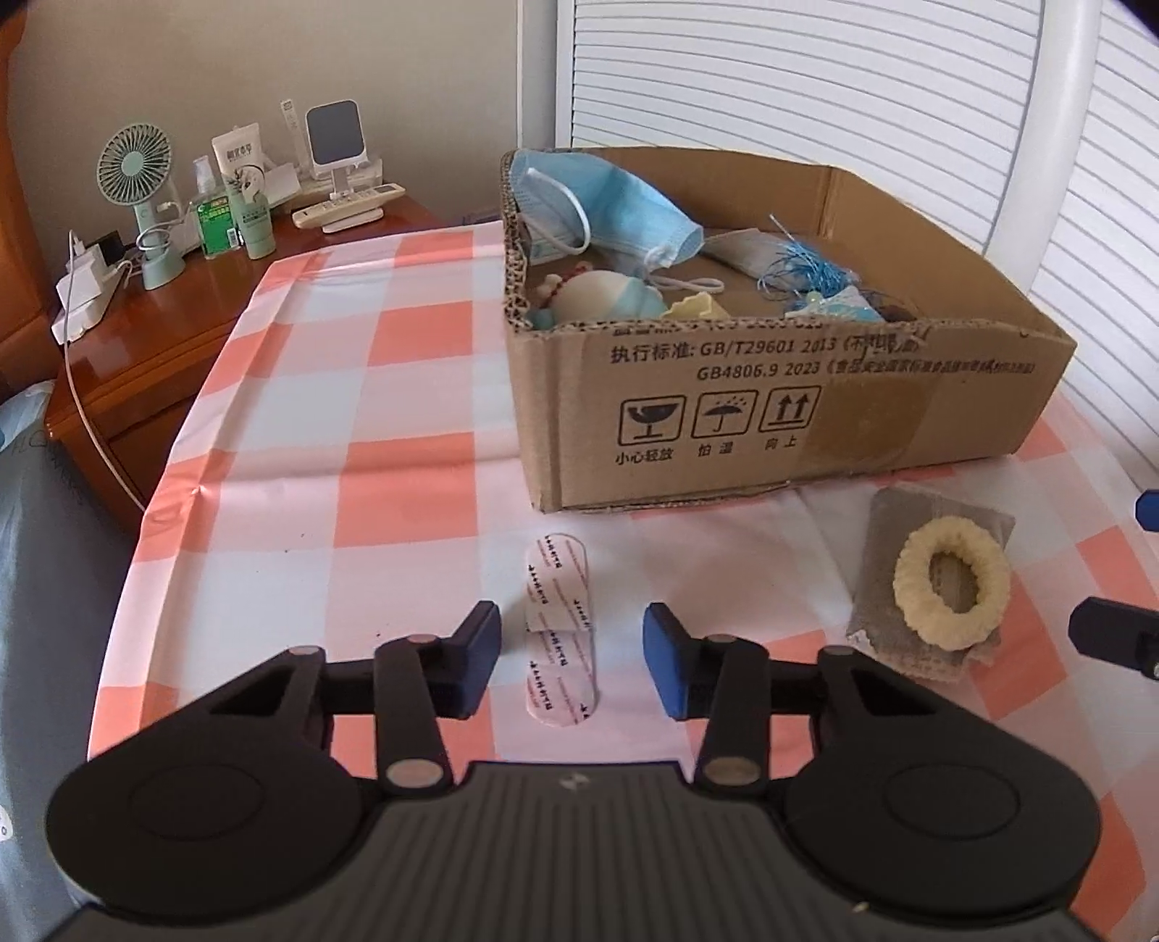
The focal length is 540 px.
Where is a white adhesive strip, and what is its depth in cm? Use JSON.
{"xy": [557, 606], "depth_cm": 17.5}
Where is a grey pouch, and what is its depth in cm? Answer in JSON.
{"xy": [899, 508], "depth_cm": 19.7}
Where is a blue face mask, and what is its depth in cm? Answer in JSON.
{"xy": [593, 188], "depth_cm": 27.6}
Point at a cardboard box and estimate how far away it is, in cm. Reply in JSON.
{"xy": [637, 414], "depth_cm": 16.3}
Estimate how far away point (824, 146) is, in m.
0.453
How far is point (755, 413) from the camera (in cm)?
17.0
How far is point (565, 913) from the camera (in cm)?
3.8
